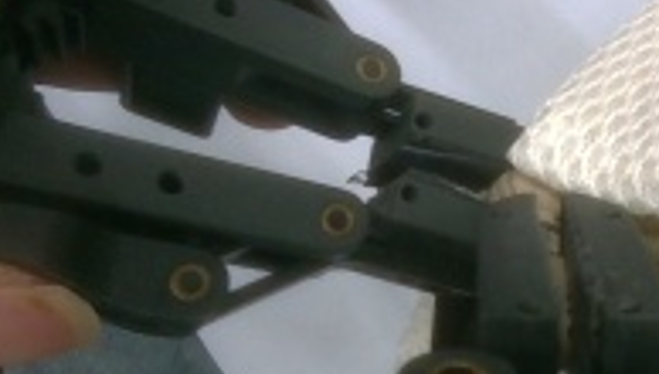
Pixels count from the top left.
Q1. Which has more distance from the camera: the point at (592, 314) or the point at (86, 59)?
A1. point at (86, 59)

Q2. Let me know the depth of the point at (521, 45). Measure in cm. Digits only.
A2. 19.1

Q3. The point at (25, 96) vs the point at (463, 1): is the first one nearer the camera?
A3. yes

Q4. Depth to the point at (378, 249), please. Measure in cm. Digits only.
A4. 9.8

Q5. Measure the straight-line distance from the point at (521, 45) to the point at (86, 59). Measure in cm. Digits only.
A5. 11.8

